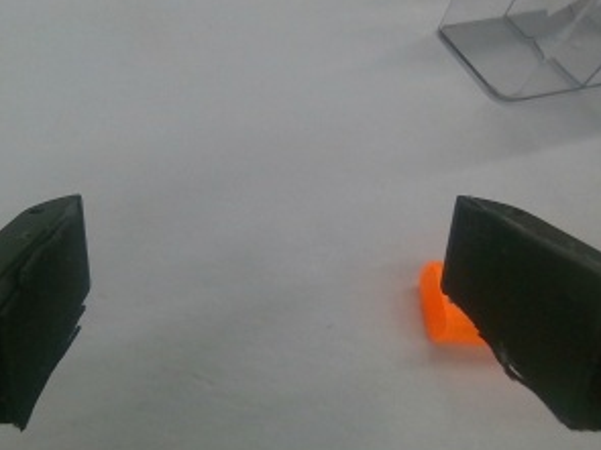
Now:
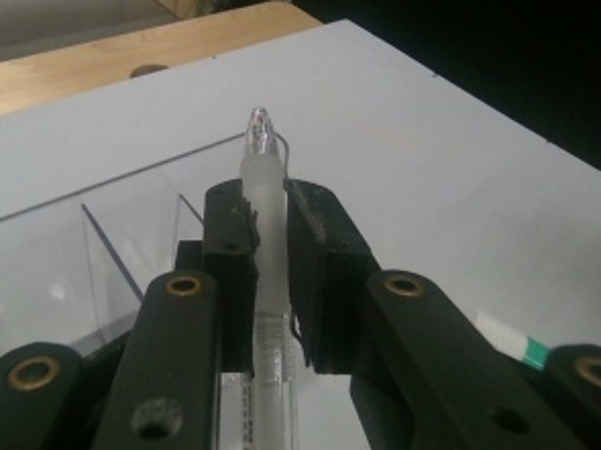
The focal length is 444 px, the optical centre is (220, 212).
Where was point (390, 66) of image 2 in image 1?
out of view
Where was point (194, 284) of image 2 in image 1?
on the gripper
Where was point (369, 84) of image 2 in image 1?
out of view
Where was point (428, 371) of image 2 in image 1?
on the gripper
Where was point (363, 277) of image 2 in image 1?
on the gripper
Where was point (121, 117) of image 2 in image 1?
out of view
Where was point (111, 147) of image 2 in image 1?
out of view
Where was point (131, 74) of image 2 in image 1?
out of view
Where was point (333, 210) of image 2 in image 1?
on the gripper
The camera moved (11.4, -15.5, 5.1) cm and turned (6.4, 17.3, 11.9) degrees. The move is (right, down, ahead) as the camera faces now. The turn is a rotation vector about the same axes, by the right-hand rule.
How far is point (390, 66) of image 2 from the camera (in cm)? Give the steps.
In image 1: out of view, so can't triangulate
Depth: about 45.8 cm
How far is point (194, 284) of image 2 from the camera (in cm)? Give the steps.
In image 1: it moves with the camera, so can't triangulate
Depth: about 7.4 cm
